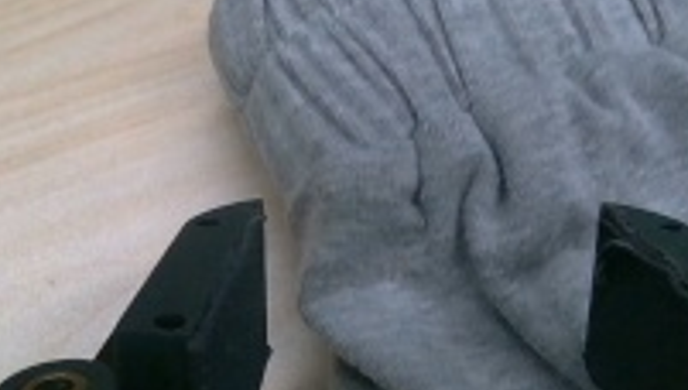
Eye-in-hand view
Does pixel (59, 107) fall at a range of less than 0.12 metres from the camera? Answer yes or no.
No.
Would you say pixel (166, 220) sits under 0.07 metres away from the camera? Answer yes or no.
No.
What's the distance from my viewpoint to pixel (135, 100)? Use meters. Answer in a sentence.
Relative to the camera, pixel (135, 100) sits at a depth of 0.158 metres.
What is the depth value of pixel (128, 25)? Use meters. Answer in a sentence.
Along the camera's viewing axis, pixel (128, 25) is 0.167 metres out.
